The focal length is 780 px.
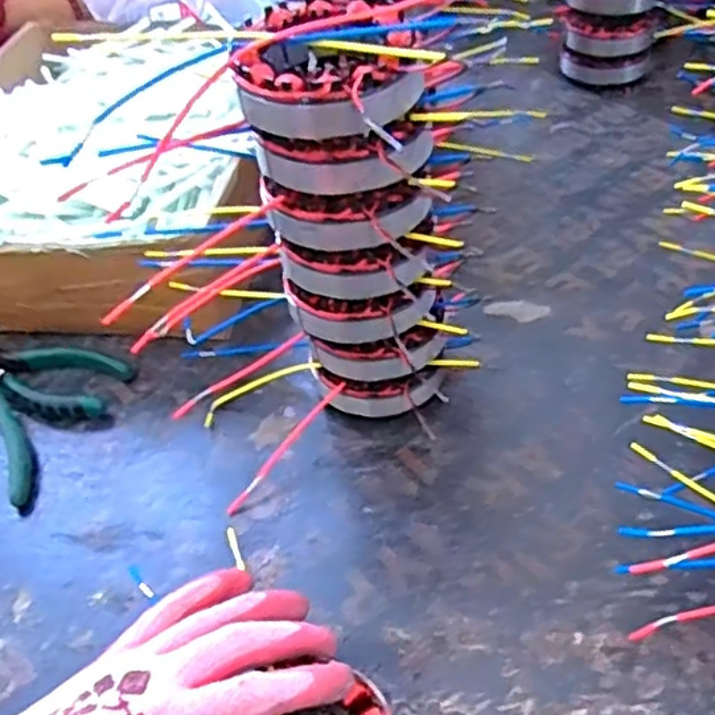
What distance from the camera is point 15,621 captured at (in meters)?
0.436

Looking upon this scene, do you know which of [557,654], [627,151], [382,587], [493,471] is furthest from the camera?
[627,151]

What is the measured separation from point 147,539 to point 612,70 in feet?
1.985

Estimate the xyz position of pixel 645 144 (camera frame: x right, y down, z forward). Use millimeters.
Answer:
(259, -190, 687)

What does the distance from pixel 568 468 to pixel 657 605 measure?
9.7 centimetres

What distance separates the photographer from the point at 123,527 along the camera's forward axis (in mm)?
466

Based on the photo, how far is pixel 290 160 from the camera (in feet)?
1.252

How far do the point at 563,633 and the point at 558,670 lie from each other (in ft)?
0.066

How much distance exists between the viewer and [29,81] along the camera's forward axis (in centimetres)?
70.1

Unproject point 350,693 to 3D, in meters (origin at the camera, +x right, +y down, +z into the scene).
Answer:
(-0.002, 0.153, 0.351)

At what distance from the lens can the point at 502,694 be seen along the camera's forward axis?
0.368 m

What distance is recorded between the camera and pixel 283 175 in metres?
0.385

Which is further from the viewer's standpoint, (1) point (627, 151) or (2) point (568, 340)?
(1) point (627, 151)

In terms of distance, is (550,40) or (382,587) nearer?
(382,587)

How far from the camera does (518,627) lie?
392 mm

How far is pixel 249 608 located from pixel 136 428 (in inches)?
7.77

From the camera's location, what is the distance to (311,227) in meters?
0.403

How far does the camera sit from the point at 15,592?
45.0cm

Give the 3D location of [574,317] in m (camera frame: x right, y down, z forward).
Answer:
(0.156, -0.028, 0.546)

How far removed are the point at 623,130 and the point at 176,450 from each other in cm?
49.4

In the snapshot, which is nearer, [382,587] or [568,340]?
[382,587]

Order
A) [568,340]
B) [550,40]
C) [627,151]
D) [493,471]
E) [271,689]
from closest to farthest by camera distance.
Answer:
[271,689], [493,471], [568,340], [627,151], [550,40]

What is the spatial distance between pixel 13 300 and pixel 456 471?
32.5cm
